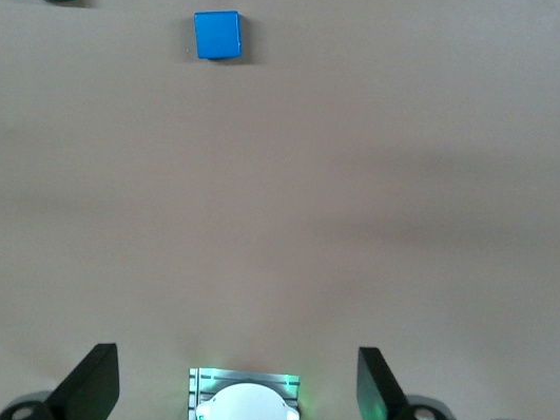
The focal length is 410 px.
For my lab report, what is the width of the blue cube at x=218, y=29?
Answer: 5.0 centimeters.
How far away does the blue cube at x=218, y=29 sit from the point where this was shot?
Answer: 46.8 centimeters.
